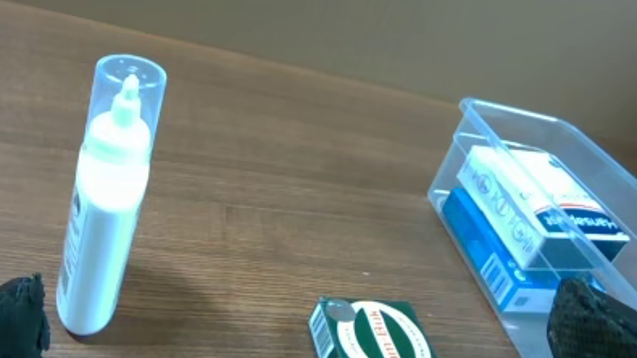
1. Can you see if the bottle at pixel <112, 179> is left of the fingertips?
yes
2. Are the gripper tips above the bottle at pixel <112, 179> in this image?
no
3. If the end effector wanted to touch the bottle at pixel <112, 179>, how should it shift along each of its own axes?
left by 3.1 inches, then down by 1.8 inches, then forward by 4.5 inches
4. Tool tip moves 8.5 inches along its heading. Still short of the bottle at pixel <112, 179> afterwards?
no
